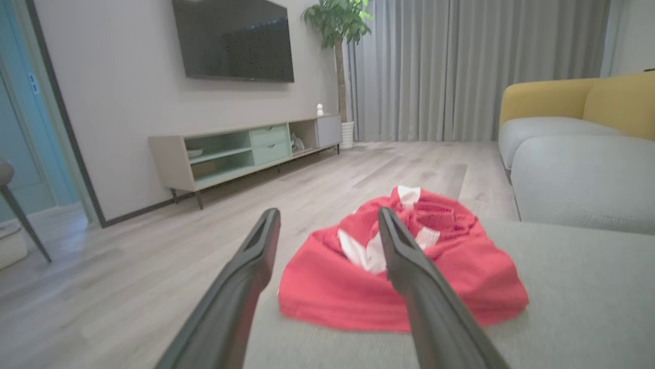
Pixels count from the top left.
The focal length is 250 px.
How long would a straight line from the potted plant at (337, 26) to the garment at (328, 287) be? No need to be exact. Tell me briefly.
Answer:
Roughly 3.4 m.
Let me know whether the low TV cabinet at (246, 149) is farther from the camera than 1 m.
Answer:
yes
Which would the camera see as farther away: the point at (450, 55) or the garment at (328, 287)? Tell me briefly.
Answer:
My answer is the point at (450, 55).
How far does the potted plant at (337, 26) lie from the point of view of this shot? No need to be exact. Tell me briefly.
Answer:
2.9 m.
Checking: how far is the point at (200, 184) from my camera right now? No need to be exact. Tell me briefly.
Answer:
Roughly 1.7 m.
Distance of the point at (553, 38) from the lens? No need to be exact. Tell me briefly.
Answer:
That's 2.6 m.
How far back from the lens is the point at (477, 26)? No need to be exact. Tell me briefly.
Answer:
I'd estimate 2.9 m.
